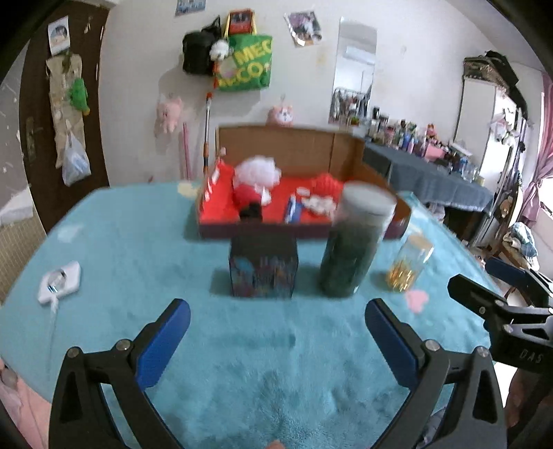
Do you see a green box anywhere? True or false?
False.
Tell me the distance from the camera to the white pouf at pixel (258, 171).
40.0 centimetres or so.
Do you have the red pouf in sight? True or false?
True.
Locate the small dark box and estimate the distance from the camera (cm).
(263, 269), 21.0 centimetres
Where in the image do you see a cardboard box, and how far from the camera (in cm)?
(294, 145), 48.1 centimetres
